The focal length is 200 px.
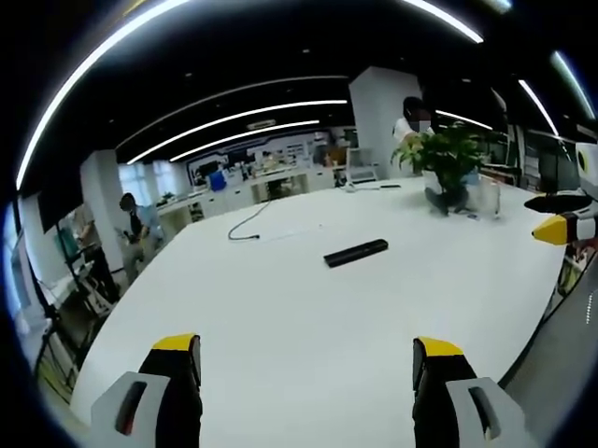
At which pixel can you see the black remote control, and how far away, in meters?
(355, 253), 0.421 meters

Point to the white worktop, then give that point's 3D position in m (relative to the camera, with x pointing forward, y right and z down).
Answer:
[280,317], at (0.297, -0.047, 0.123)

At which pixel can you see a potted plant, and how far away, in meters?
(445,161), 0.540 meters

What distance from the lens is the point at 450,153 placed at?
0.486 meters

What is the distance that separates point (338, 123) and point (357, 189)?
16.544ft

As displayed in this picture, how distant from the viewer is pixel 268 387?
18.4 cm

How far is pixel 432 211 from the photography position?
1.939ft

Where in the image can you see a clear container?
(487, 200)

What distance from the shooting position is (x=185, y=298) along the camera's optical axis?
37.7 cm

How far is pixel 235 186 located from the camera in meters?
2.847

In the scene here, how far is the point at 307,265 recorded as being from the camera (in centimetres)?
43.0

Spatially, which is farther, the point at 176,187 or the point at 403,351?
the point at 176,187

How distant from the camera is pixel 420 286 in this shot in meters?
0.295

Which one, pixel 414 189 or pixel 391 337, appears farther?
pixel 414 189

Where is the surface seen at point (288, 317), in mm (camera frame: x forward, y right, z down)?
(294, -34, 122)

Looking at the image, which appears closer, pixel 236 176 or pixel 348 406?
pixel 348 406

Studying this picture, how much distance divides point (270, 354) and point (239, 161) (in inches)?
215.55

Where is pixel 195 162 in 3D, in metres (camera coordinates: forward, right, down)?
(4.694, -3.294, -2.242)

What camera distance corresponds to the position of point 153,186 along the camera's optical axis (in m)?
3.750

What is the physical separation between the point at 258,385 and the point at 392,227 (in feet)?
1.648

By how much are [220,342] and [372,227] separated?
48.0 cm

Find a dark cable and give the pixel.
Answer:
(231, 236)
